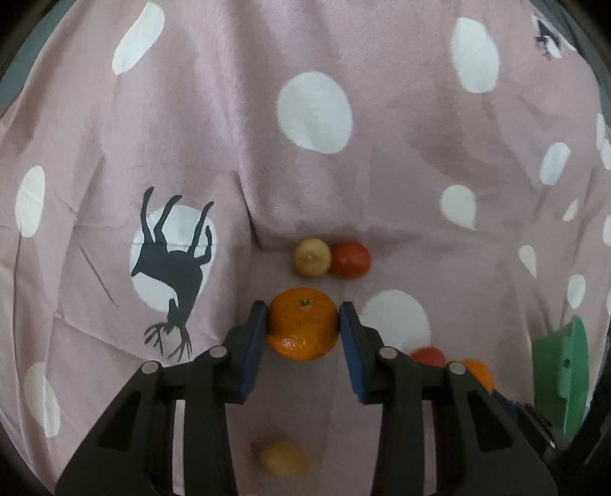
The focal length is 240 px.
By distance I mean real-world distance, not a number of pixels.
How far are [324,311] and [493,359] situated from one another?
195mm

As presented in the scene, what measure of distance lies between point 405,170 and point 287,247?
13.5cm

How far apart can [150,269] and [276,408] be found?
0.118m

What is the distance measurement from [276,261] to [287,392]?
0.284 feet

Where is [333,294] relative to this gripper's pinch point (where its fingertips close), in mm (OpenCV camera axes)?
(19, -4, 31)

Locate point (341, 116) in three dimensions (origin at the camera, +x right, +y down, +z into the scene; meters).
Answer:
(0.028, -0.105, 0.163)

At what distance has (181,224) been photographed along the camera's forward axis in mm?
135

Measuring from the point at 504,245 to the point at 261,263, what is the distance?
32.1cm

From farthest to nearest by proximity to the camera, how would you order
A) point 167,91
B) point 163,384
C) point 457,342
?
1. point 457,342
2. point 167,91
3. point 163,384

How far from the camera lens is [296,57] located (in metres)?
0.128

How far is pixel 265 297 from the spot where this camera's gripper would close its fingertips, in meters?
0.032

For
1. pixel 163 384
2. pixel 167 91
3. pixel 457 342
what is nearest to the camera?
pixel 163 384

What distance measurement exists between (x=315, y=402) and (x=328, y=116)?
0.199m

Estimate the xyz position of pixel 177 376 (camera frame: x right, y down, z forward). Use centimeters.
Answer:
(-4.6, 4.5, 6.6)

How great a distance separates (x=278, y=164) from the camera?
0.142m

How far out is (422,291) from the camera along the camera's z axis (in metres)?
0.179

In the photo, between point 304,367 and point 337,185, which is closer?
point 304,367

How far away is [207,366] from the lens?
68 mm

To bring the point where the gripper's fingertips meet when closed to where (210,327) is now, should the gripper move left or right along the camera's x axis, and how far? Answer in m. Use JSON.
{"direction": "left", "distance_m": 0.047}

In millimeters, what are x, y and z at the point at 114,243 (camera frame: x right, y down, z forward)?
(-133, -4, 122)

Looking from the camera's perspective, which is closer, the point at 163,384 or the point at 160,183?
the point at 163,384

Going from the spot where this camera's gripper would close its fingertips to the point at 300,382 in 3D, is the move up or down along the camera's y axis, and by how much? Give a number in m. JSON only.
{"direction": "down", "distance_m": 0.047}

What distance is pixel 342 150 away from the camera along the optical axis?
166 millimetres

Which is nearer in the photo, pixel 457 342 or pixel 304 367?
pixel 304 367

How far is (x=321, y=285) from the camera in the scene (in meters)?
0.162

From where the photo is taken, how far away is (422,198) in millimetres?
205

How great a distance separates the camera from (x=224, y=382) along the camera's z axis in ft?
0.216
